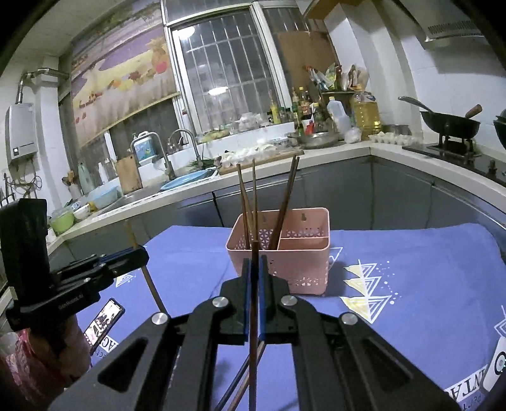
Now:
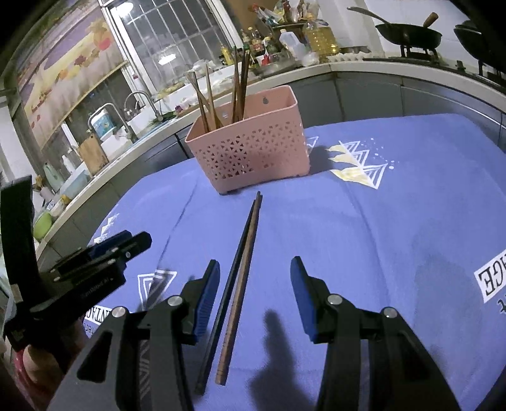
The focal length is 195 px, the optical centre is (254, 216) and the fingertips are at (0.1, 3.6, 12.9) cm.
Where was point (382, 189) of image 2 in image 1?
[376, 325]
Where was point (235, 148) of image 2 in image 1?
[267, 267]
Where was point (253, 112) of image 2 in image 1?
[291, 227]
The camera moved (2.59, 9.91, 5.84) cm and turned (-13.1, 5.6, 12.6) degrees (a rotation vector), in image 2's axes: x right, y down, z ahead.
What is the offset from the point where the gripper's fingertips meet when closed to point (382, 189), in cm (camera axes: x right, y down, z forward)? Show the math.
Match in image 1: (376, 325)
Lens distortion: too large to triangulate
Depth by eye ≈ 19.9 cm
Right of the camera ≈ 15.6 cm
Down from the camera ≈ -3.3 cm
From the fingertips = (right, down, depth) - fingertips = (15.6, -3.3, 19.9) - (0.1, 3.6, 12.9) = (15.5, -6.9, 7.0) cm
Between the fingers? no
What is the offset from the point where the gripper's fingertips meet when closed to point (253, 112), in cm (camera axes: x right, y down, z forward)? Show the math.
Match in image 1: (291, 227)
Lens distortion: too large to triangulate
Depth by eye ≈ 29.2 cm
Right of the camera ≈ -0.2 cm
Down from the camera ≈ -17.4 cm
From the fingertips = (right, down, depth) - fingertips = (-0.2, -17.4, 29.2) - (0.1, 3.6, 12.9) = (-0.3, -21.0, 16.3) cm
Between the fingers? no
